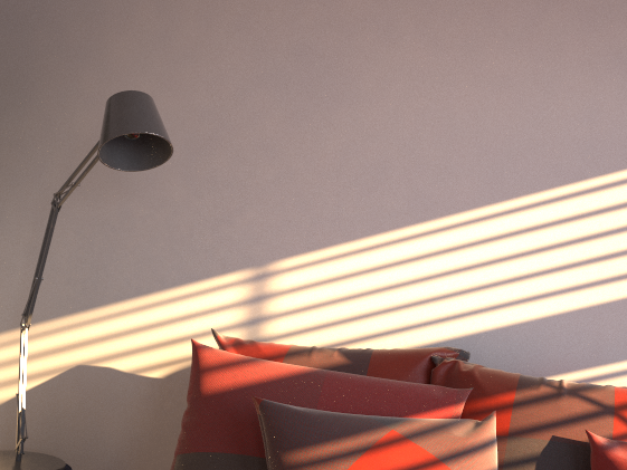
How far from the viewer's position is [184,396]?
320 cm

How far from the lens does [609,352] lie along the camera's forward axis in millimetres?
2769

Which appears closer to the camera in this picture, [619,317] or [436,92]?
[619,317]

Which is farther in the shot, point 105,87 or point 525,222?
point 105,87

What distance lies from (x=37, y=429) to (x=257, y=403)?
1328 millimetres

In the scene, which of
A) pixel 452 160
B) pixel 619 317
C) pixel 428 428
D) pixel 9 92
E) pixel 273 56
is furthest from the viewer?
pixel 9 92

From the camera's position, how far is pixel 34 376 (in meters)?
3.39

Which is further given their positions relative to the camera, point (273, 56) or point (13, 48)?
point (13, 48)

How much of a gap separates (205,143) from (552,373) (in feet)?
4.33

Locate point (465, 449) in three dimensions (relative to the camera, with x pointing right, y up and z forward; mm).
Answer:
(358, -506, 2309)

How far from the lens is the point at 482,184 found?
292cm

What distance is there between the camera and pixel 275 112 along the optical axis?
3.16 m

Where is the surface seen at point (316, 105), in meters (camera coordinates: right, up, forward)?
(0.01, 0.41, 3.11)

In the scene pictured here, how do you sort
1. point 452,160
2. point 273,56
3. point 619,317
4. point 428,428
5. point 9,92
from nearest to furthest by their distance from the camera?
1. point 428,428
2. point 619,317
3. point 452,160
4. point 273,56
5. point 9,92

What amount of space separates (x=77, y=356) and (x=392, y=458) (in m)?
1.47

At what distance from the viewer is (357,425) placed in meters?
2.30

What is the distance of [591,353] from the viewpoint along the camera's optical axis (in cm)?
279

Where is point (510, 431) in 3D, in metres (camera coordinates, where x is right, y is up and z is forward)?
(0.50, -0.50, 2.47)

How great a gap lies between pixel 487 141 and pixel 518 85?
0.19 metres

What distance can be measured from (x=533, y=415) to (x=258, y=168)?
1.21m

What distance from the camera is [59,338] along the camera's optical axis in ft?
11.0

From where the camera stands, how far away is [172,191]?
3262 mm

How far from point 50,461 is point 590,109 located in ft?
6.42
